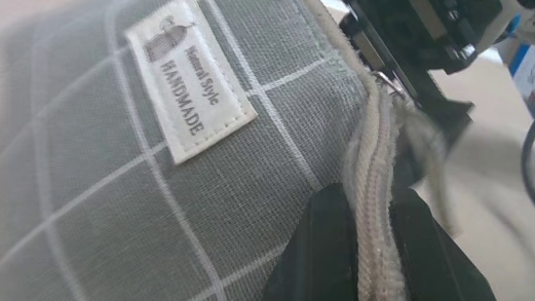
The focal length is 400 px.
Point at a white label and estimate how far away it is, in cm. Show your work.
Location: (190, 77)
Endpoints: (149, 94), (224, 55)
Apparent size = √((224 − 149)² + (94 − 55)²) = 85 px
Real size ≈ 2.4 cm
Depth = focal length × real size ÷ apparent size = 400 × 2.4 ÷ 85 = 11.3 cm
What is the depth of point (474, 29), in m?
0.15
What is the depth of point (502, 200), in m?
0.26
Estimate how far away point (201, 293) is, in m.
0.09
